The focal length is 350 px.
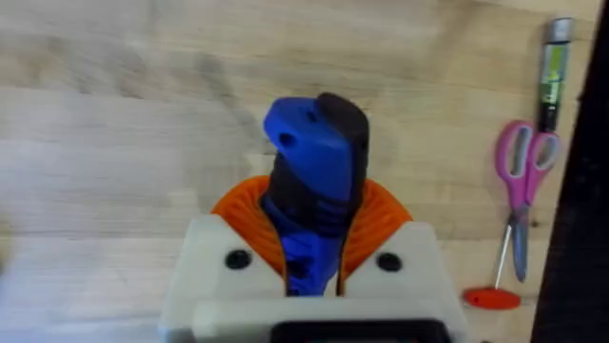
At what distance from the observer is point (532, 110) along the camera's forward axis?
0.424 metres

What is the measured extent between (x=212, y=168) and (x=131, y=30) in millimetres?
145

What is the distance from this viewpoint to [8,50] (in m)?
0.297

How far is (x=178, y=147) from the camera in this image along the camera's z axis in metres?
0.343

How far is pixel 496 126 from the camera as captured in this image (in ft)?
1.369

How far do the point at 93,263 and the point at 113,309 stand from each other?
0.053 metres

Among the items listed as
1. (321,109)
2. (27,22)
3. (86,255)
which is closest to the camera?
(321,109)

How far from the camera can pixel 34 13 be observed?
296 mm

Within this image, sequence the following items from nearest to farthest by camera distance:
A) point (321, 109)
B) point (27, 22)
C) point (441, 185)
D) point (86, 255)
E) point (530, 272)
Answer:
point (321, 109) < point (27, 22) < point (86, 255) < point (441, 185) < point (530, 272)

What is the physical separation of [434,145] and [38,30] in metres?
0.403

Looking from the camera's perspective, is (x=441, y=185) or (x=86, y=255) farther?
(x=441, y=185)

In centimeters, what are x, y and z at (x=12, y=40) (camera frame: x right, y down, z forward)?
(-25.2, -10.8, 29.6)

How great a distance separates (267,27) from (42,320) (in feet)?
1.197

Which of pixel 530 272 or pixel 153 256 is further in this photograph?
pixel 530 272

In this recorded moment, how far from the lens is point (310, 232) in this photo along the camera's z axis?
0.173 meters

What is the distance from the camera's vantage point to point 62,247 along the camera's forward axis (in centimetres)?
33.6

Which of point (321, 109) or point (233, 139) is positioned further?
point (233, 139)

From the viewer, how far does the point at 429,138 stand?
40.1cm

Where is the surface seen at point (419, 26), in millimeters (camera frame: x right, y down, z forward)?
(118, -150, 372)

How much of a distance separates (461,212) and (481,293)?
0.110 meters

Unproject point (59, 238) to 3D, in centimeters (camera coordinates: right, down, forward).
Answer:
(-24.0, 7.0, 33.4)

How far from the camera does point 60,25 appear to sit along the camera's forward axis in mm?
301

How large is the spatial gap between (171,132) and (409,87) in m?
0.254
